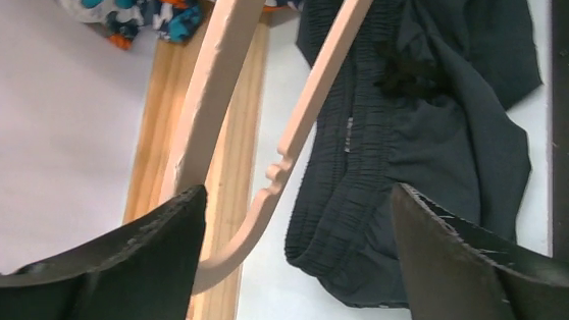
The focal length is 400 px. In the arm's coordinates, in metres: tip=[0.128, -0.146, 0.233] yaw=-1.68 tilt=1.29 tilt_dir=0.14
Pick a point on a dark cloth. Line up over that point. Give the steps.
Dark cloth: pixel (450, 8)
Spot straight below the gripper: (493, 237)
Gap right in the image ≈ 0.008 m, after correcting for the viewing angle (in raw pixels, the point is left of the landing spot)
Gap up in the image ≈ 0.184 m
Image right, in the arm's axes = (cos(yaw), sin(yaw)) = (cos(-1.68), sin(-1.68)) = (-0.109, -0.994)
Image up, in the arm's axes = (-sin(yaw), cos(yaw)) = (0.994, -0.109)
Move = gap right × image right + gap up × image up = 0.008 × (-0.109, -0.994) + 0.184 × (0.994, -0.109) = (0.182, -0.028) m
Target = tip + move = (0.128, -0.146) + (0.182, -0.028) = (0.310, -0.174) m
Length of the move = √(0.182² + (-0.028)²) = 0.184 m
Lined up before moving (within 0.02 m)? 0.184 ≥ 0.02, so no
